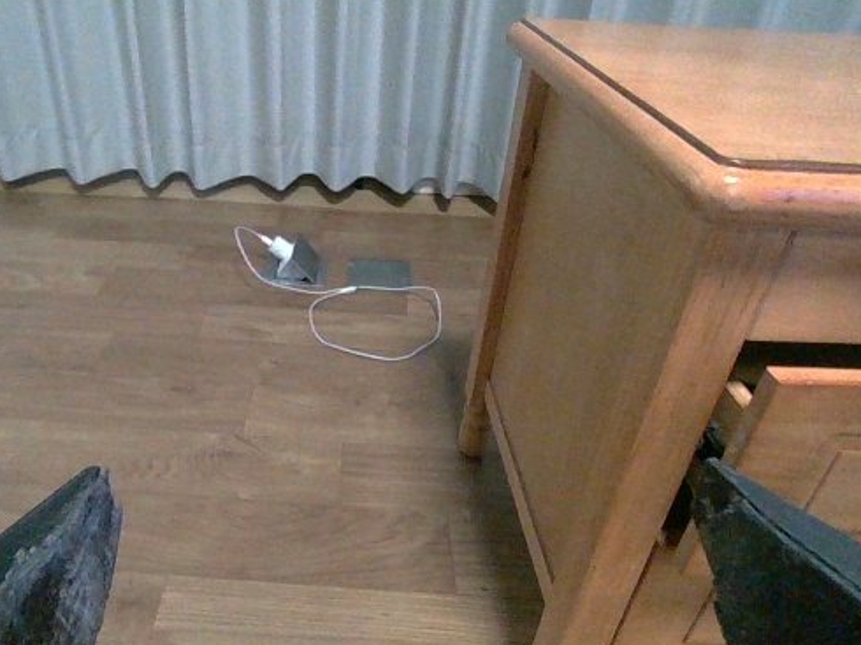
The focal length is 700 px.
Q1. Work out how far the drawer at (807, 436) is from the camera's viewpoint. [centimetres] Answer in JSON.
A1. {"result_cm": 39.2}

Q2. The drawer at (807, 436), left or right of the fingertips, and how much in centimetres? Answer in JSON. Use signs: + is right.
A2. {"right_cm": 26.2}

